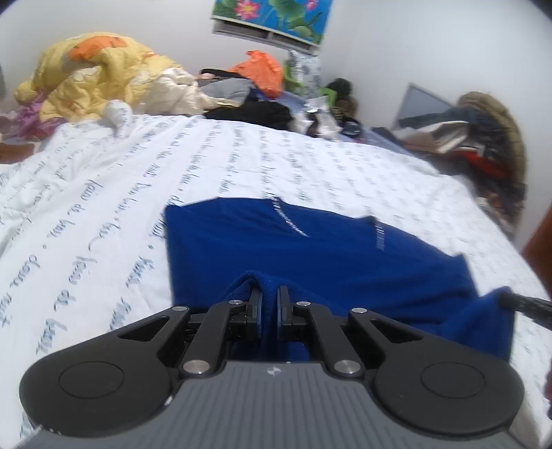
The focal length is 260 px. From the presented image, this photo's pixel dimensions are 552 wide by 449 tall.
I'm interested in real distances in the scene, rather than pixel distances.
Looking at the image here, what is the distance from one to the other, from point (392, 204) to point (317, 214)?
8.87 inches

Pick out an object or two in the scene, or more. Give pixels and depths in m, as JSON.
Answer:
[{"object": "bed", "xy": [103, 207], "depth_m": 0.294}]

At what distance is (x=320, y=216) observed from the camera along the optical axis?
15.40 inches

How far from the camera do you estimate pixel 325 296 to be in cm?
26.6

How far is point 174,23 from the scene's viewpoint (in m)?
1.42

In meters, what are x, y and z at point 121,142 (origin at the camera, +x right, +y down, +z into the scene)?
(-0.294, -0.173, 0.417)

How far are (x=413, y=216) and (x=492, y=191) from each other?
1.57 meters

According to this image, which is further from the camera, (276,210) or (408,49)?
(408,49)

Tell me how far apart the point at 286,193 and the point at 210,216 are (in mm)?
158

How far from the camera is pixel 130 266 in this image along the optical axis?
9.35 inches

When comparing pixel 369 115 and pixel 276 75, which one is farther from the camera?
pixel 369 115

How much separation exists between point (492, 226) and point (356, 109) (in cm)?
239.8

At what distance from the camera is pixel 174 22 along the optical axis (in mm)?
1413

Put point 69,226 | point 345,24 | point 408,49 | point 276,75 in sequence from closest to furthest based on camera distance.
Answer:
point 69,226 → point 276,75 → point 408,49 → point 345,24

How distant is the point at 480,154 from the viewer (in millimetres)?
1325

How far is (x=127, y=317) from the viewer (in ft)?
0.64

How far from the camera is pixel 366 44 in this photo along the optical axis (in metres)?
2.24

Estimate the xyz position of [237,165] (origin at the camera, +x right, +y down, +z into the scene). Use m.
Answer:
(-0.067, -0.127, 0.479)
